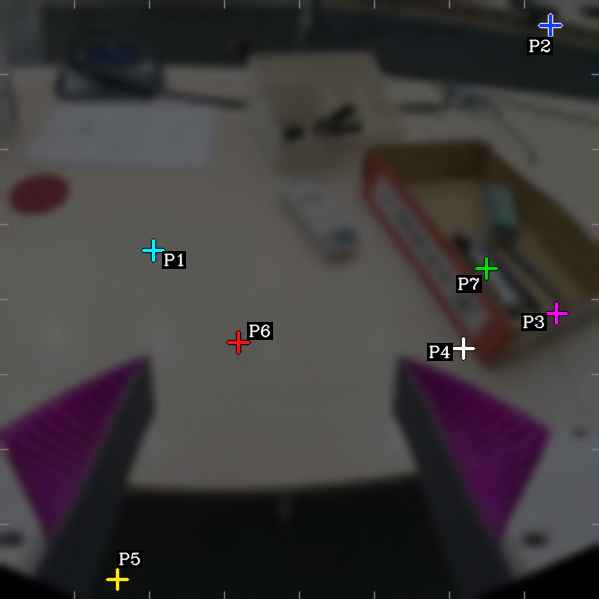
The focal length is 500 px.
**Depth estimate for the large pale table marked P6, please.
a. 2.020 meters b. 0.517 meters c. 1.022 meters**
b

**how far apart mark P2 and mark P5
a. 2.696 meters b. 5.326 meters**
a

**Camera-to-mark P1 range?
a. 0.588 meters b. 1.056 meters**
a

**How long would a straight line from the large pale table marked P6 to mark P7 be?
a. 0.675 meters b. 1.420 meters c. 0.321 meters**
c

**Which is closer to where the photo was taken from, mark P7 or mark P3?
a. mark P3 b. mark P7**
a

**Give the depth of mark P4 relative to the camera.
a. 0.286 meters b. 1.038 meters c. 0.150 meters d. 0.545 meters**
d

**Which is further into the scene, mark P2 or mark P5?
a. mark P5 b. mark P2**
b

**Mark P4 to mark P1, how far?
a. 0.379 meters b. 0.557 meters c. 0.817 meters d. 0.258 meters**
a

